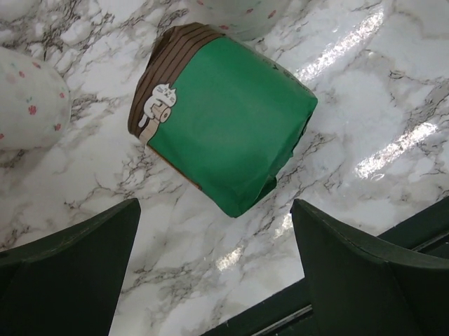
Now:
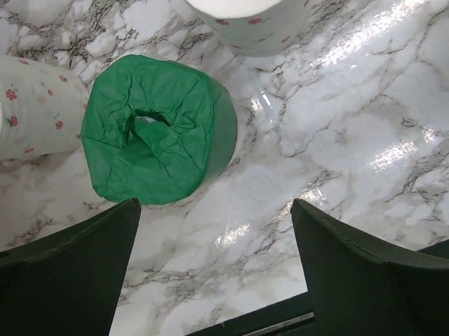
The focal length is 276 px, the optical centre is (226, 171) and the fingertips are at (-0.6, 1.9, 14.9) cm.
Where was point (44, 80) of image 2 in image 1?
[15, 62]
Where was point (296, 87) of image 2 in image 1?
[279, 52]
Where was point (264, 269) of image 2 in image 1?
[266, 252]
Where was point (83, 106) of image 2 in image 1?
[60, 94]
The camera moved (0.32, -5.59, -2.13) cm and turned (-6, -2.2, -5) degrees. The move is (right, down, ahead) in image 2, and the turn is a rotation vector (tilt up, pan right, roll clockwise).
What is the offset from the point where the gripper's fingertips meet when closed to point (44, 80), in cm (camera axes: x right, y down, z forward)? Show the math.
In image 1: (15, 62)
Lens distortion: small
With the camera's turn undone = (15, 62) rotated by (6, 2.2, 5) degrees = (33, 12)
Parallax in y = 12 − 80 = -68 px
Pixels from centre = 12 − 171 = -159 px
Depth = (focal length × move down − pixels from centre × move ahead) ÷ parallax = (276 × (-5.59) − (-159) × (-2.13)) ÷ (-68) = (-1542.84 − 338.67) ÷ (-68) = -1881.51 ÷ (-68) = 27.7 cm
Right of the camera ≈ -18.6 cm
Down from the camera ≈ -9.3 cm
From the fingertips = (right, down, depth) − fingertips = (-18.6, -9.3, 27.7) − (-0.6, 1.9, 14.9) = (-18.0, -11.2, 12.8) cm
Between the fingers? no
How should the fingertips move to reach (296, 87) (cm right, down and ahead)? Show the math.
In image 1: (279, 52)
Lens distortion: small
With the camera's turn undone = (279, 52) rotated by (6, 2.2, 5) degrees = (305, 21)
Parallax in y = 21 − 87 = -66 px
Pixels from centre = 21 − 171 = -150 px
Depth = (focal length × move down − pixels from centre × move ahead) ÷ parallax = (276 × (-5.59) − (-150) × (-2.13)) ÷ (-66) = (-1542.84 − 319.5) ÷ (-66) = -1862.34 ÷ (-66) = 28.2 cm
Right of the camera = (x − centre x) × depth ÷ focal length = (296 − 226) × 28.2 ÷ 276 = 7.2 cm
Down from the camera = (y − centre y) × depth ÷ focal length = (87 − 171) × 28.2 ÷ 276 = -8.6 cm
From the fingertips = (right, down, depth) − fingertips = (7.2, -8.6, 28.2) − (-0.6, 1.9, 14.9) = (7.8, -10.5, 13.3) cm
Between the fingers? no
